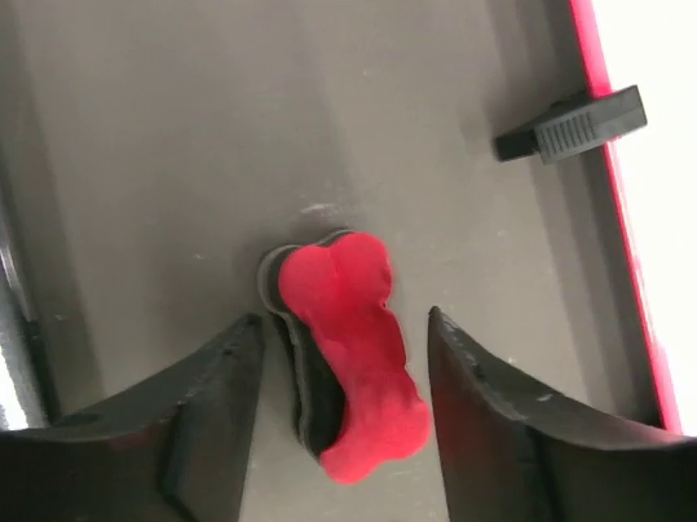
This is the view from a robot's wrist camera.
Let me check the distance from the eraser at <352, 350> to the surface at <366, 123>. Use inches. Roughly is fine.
3 inches.

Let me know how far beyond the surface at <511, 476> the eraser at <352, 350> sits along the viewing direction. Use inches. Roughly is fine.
3 inches.

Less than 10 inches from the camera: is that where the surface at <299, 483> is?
Yes.

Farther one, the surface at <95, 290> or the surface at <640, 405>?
The surface at <640, 405>.

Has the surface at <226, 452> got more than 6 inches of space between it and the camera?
No.

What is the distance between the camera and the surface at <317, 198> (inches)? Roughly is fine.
6 inches.

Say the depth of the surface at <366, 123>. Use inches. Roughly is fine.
6 inches.

